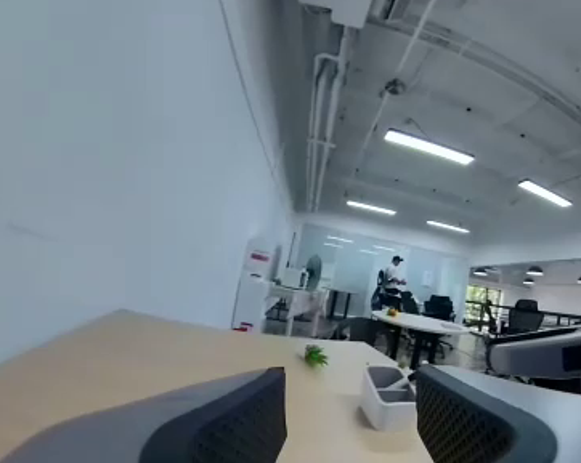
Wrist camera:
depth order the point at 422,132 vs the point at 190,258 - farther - the point at 422,132
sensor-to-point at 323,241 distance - 544 cm
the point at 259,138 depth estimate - 233 cm
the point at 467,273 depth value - 429 cm
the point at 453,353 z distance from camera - 331 cm
